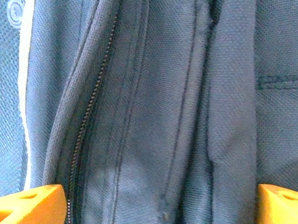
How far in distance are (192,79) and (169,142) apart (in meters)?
0.026

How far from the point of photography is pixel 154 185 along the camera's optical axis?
96 mm

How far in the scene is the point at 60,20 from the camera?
0.319ft

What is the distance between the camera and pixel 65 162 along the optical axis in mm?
99

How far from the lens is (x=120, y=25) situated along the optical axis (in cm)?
9.1

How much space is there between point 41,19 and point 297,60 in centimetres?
10.2

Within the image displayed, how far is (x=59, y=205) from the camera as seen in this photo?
91 millimetres

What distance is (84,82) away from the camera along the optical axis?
0.091 meters

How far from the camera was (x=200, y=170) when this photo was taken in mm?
93

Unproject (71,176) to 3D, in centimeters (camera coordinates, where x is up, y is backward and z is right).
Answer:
(-2.7, -10.3, -3.3)

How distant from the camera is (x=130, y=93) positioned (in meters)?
0.097

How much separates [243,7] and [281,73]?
1.21 inches

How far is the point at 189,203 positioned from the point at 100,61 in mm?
66

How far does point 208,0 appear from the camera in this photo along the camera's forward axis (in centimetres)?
8.3

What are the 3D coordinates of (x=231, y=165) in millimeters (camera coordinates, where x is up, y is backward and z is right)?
(-19, -84, 29)

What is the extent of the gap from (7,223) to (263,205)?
3.21 inches

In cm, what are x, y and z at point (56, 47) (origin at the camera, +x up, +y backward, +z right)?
(2.6, -9.9, -3.8)

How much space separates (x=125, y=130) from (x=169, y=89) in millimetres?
25
